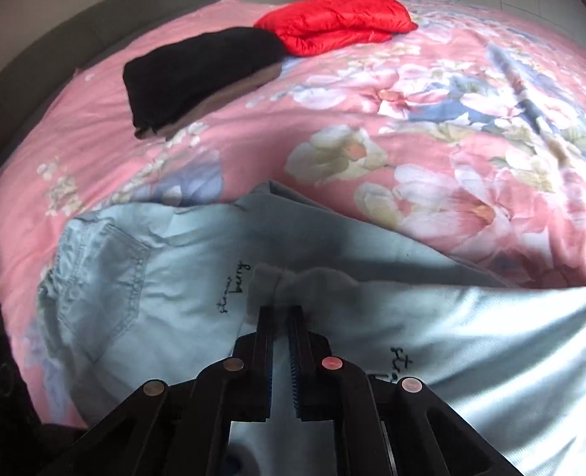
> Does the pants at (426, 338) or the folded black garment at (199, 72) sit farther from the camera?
the folded black garment
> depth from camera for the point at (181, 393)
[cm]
6.5 centimetres
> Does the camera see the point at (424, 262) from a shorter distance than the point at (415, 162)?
yep
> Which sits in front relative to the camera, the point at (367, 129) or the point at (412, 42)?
the point at (367, 129)
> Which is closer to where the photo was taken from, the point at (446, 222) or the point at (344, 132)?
the point at (446, 222)
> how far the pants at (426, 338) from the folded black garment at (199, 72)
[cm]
37.2 centimetres
